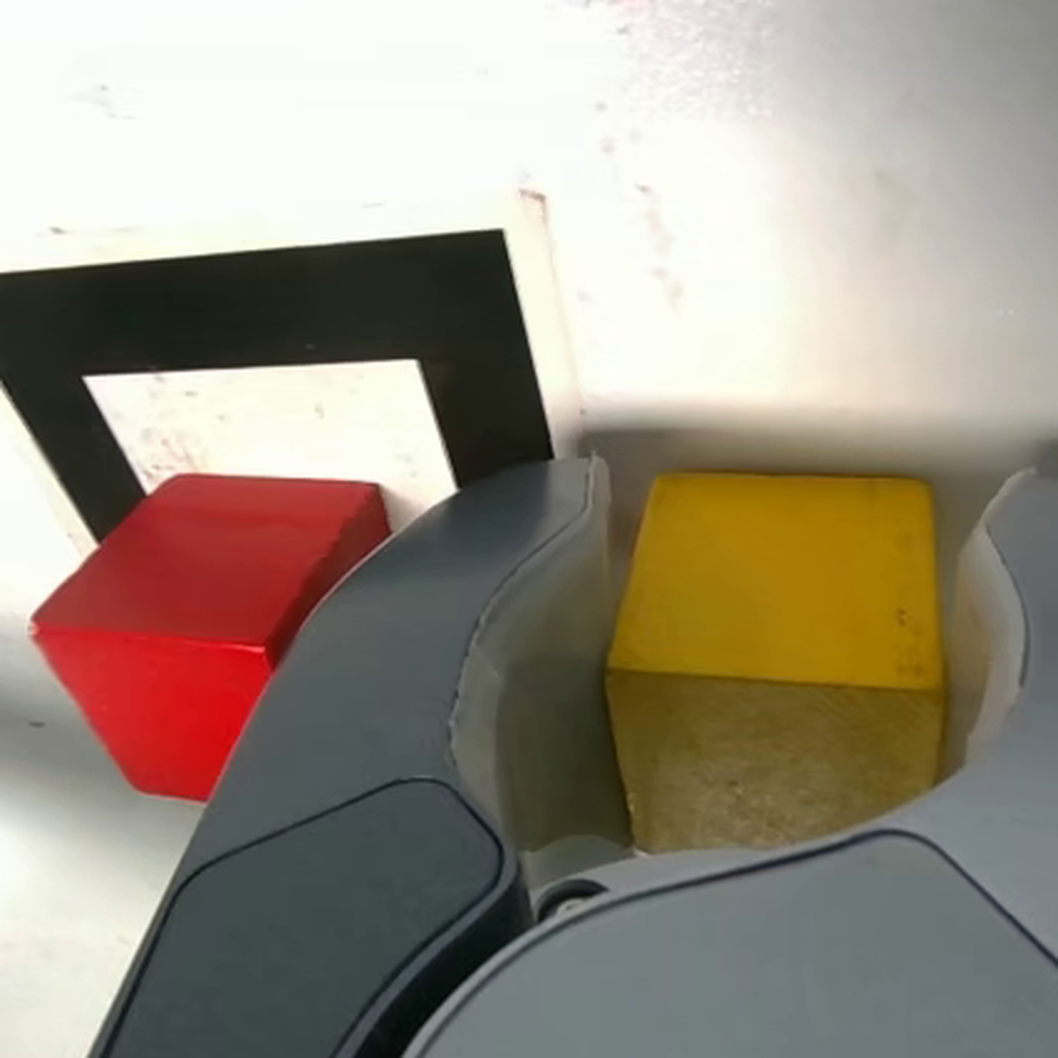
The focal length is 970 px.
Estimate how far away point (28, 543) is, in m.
0.191
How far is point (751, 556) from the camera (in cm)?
12.7
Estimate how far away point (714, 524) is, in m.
0.133
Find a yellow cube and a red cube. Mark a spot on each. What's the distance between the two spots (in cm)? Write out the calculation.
Yellow cube: at (776, 585), depth ≈ 12.2 cm
Red cube: at (211, 610), depth ≈ 13.9 cm
Difference in the image plane ≈ 7.8 cm
Depth difference = 13.9 − 12.2 = 1.7 cm
Distance = √(difference in the image plane² + depth difference²) = √(7.8² + 1.7²) = 8.0 cm
